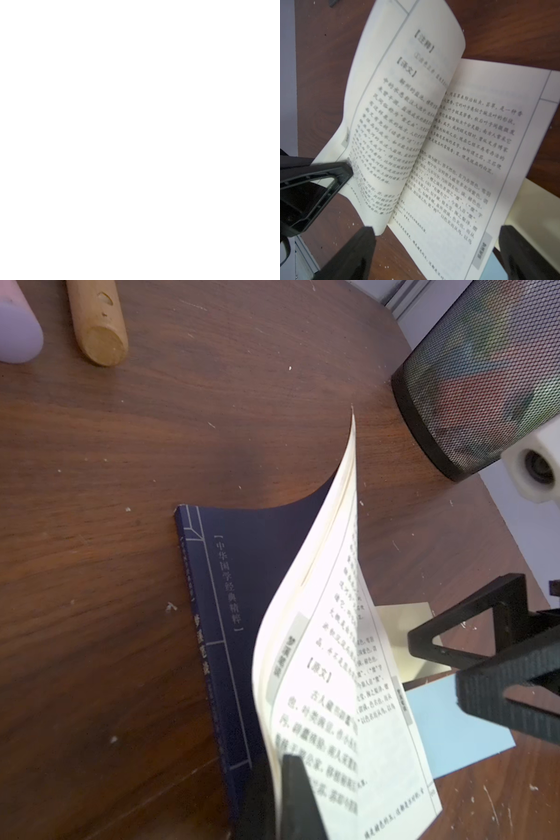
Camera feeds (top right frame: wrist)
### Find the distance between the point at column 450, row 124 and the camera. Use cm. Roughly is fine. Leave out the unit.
14

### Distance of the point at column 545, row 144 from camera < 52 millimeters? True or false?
false

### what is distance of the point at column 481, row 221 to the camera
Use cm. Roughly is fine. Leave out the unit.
12

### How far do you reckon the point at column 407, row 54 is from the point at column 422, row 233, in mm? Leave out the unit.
155

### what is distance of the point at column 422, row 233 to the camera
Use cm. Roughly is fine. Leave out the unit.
16

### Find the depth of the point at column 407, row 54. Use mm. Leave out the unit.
91

